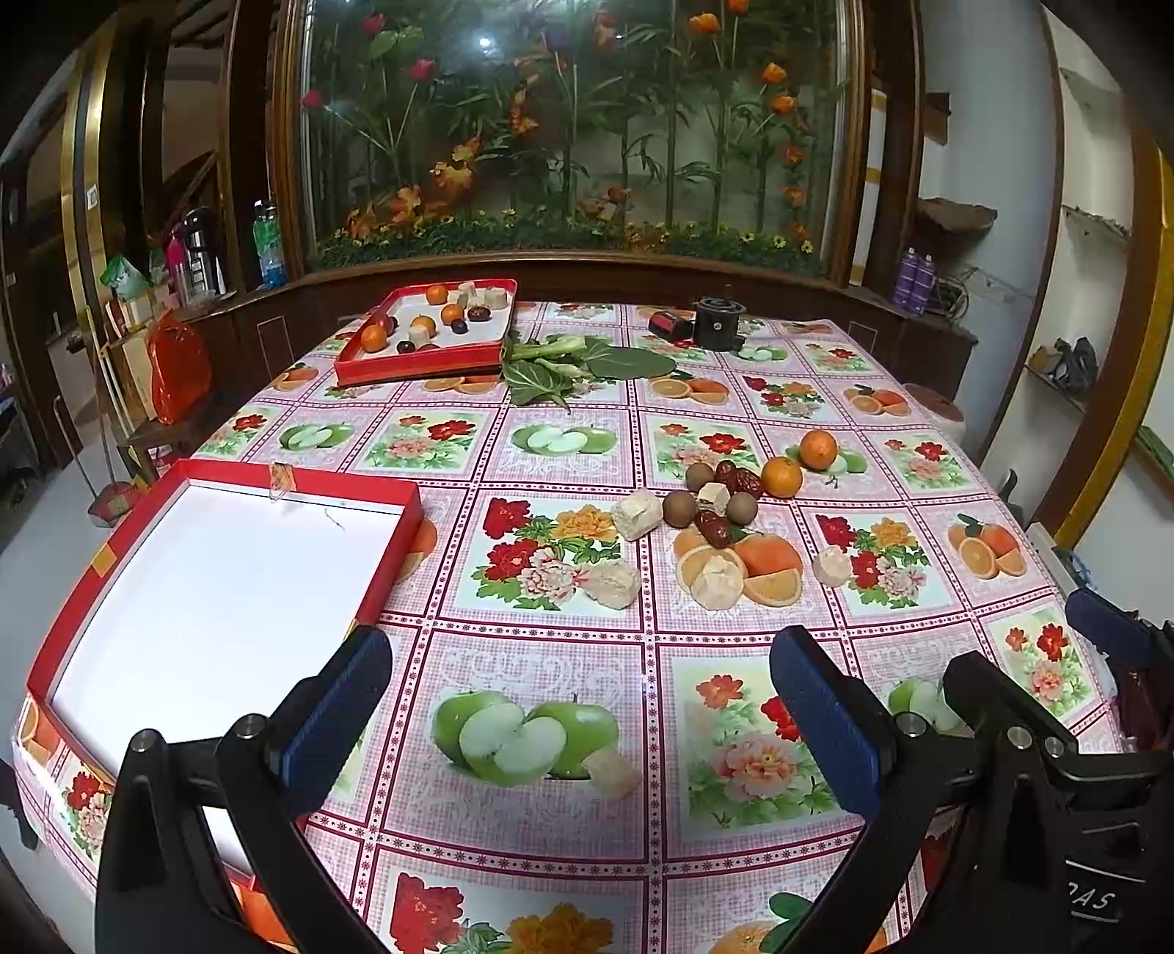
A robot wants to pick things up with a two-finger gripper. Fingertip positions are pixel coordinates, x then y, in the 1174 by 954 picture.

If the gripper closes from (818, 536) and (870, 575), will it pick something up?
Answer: No

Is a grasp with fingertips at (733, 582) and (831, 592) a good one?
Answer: No

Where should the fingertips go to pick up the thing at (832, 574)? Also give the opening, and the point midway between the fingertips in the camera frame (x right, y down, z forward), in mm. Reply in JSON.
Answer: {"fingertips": [[801, 553], [859, 589]], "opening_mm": 49, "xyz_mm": [165, 49, 266]}

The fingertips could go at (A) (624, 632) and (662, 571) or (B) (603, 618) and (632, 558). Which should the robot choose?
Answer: B

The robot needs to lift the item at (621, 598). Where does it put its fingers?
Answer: [[570, 612], [655, 565]]

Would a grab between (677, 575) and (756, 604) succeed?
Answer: Yes

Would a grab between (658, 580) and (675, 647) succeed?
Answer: No

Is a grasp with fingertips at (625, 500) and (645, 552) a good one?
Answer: Yes

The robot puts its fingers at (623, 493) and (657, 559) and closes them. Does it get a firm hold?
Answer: Yes

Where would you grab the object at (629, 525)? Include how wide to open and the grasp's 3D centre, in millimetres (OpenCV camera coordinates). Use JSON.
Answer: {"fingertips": [[601, 531], [670, 517]], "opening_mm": 49, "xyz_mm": [36, 18, 294]}

